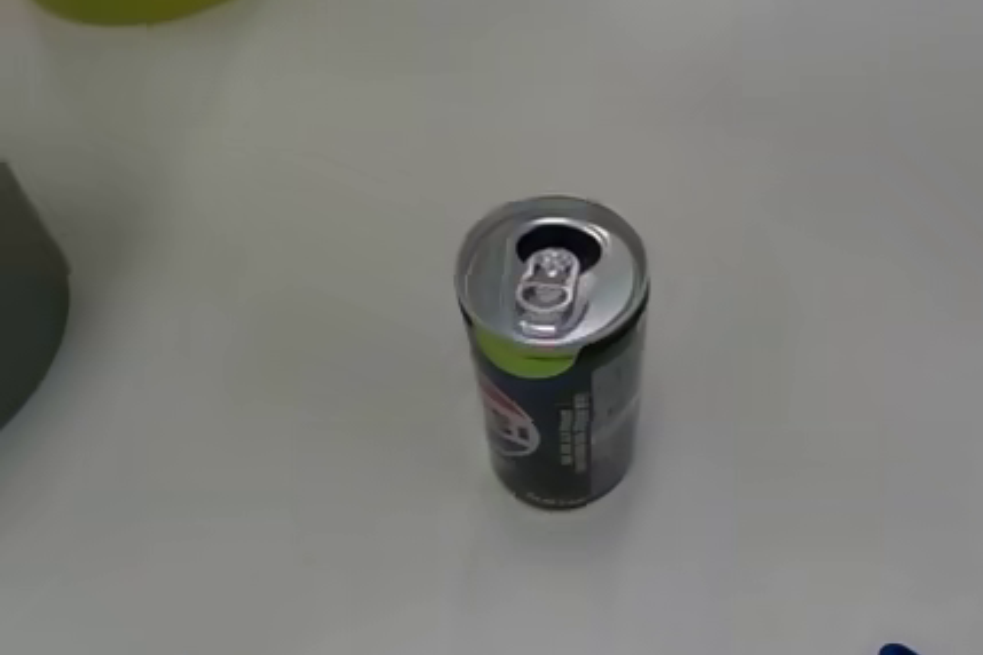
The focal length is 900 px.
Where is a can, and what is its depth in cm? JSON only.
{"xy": [555, 317], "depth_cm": 23.4}
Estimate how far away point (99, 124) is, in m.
0.427
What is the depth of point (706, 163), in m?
0.400
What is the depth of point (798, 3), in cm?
45.3
